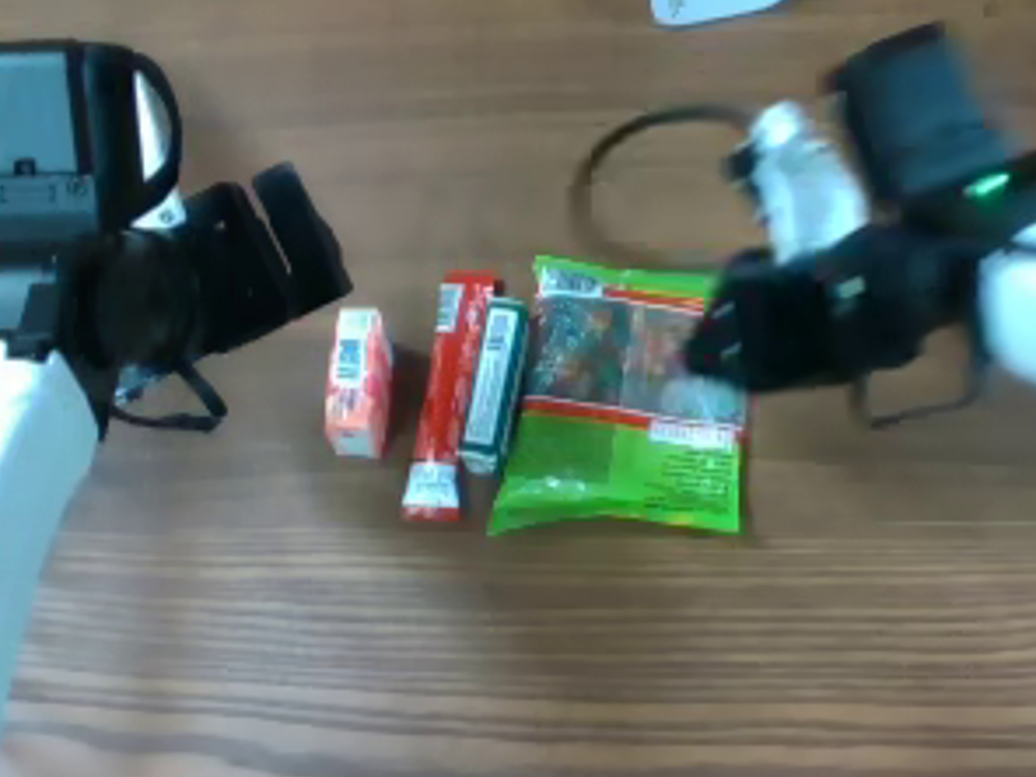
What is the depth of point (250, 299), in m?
0.71
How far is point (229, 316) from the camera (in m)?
0.71
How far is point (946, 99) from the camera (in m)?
0.68
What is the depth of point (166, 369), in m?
0.72
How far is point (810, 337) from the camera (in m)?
0.77
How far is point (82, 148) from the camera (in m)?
0.59
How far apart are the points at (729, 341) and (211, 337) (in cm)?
28.2
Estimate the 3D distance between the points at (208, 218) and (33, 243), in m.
0.17
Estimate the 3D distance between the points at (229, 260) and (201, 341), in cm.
3.8
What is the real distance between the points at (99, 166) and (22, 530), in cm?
16.8
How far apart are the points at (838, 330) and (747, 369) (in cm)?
5.6
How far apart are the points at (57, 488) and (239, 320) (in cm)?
19.6
